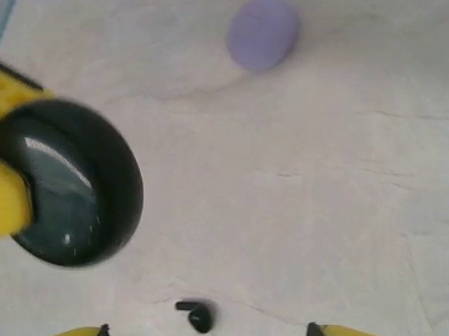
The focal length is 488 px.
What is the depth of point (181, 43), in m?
0.388
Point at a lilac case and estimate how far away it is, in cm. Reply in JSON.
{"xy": [263, 32], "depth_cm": 30.9}
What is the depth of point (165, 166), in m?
0.365
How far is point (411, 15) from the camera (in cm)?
26.1
